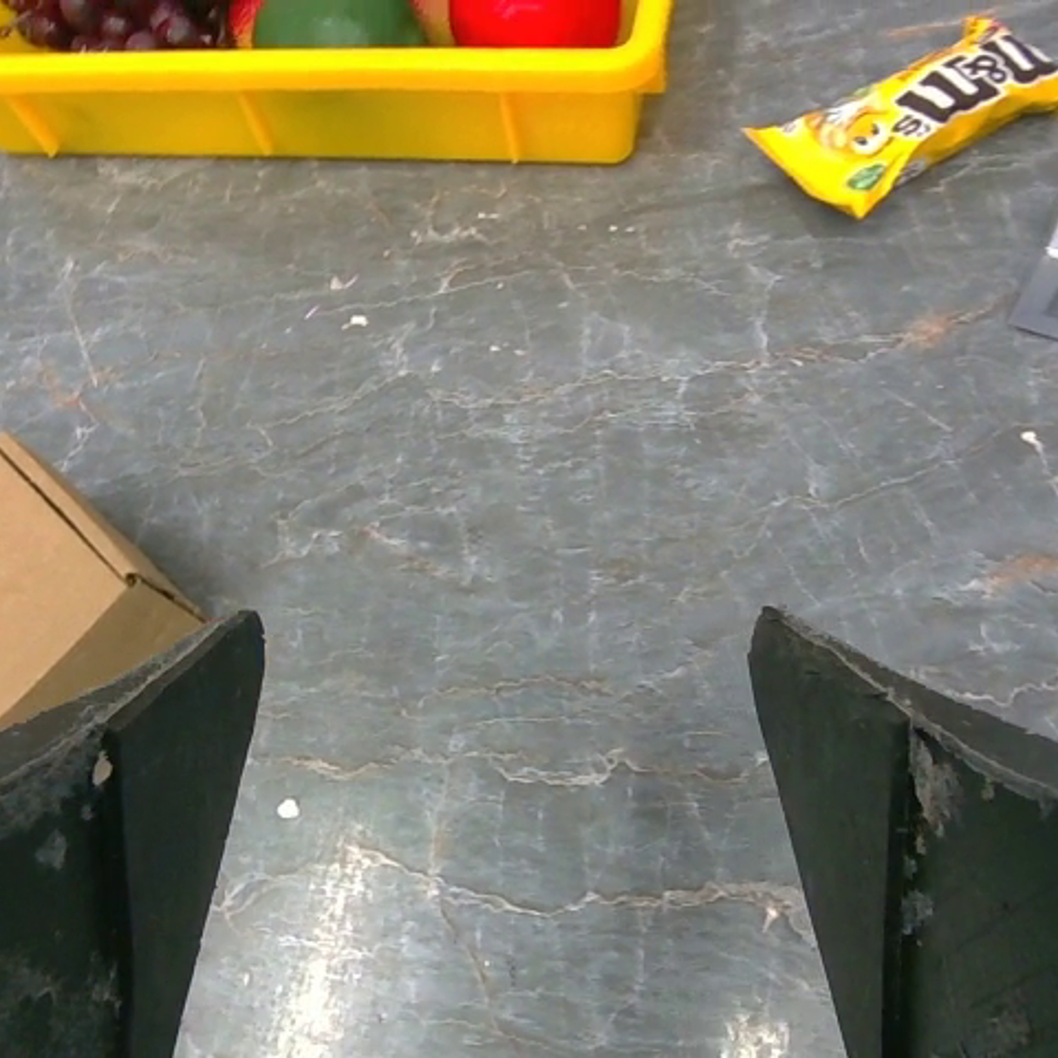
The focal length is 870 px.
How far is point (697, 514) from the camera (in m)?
0.310
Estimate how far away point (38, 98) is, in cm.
40.9
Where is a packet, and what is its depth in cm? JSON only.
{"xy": [880, 137], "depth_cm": 34.1}
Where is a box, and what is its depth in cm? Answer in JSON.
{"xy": [3, 605], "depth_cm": 27.9}
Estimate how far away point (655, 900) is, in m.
0.259
